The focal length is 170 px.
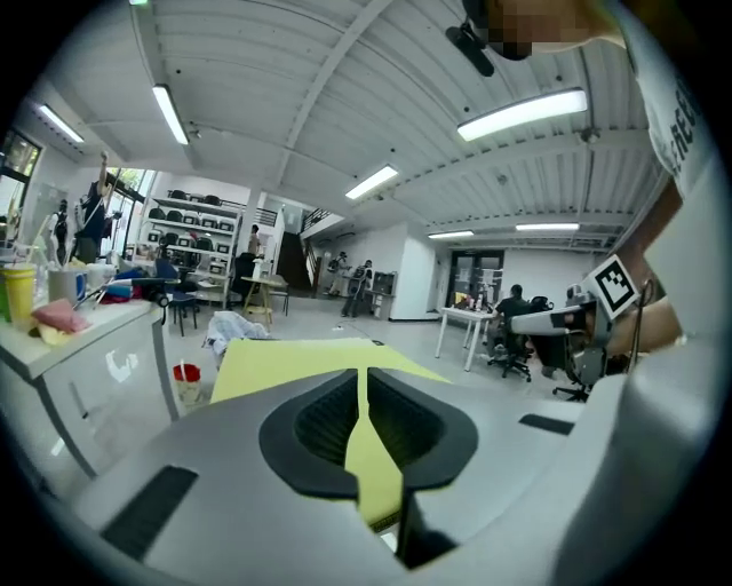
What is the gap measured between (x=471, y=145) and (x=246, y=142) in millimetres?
3276

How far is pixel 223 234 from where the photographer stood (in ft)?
8.516

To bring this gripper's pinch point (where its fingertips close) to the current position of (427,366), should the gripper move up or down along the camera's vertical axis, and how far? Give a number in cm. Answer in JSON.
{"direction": "down", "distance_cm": 97.2}

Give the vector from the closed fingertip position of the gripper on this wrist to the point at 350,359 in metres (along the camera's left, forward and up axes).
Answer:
(0.052, 0.472, -0.209)

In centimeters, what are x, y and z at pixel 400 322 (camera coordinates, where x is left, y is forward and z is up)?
(-102.9, 452.8, -97.4)

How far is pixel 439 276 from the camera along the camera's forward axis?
5421 mm

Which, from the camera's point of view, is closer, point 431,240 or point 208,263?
point 208,263

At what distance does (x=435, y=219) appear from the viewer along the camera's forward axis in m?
4.044

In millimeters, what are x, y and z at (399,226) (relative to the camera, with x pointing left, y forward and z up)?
(-1022, 4559, 1670)

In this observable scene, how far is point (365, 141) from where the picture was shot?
1.935 m

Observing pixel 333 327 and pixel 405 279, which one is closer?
pixel 333 327

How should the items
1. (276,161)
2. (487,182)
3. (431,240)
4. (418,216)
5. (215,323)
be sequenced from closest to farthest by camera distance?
(215,323) < (487,182) < (276,161) < (418,216) < (431,240)

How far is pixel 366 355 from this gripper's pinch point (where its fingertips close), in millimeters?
577

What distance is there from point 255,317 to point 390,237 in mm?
3905

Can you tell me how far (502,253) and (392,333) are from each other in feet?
13.072

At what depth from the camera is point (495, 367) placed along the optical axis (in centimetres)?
205.8

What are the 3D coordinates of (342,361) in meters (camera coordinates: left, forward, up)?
(0.070, 0.563, -0.259)

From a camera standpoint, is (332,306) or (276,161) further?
(332,306)

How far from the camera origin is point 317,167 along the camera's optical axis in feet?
8.835

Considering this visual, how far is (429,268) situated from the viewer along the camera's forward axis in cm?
496.7

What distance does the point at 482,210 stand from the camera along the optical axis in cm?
302.4

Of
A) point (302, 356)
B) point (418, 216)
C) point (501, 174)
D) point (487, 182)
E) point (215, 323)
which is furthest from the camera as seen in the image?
point (418, 216)

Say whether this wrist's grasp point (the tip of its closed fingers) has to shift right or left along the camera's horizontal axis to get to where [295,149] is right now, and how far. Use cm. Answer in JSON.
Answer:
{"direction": "left", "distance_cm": 106.6}

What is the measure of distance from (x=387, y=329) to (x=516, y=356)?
240.2cm

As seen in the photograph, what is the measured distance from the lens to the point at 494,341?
89.70 inches

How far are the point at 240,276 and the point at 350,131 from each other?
9.920 ft

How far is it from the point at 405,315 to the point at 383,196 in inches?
121.07
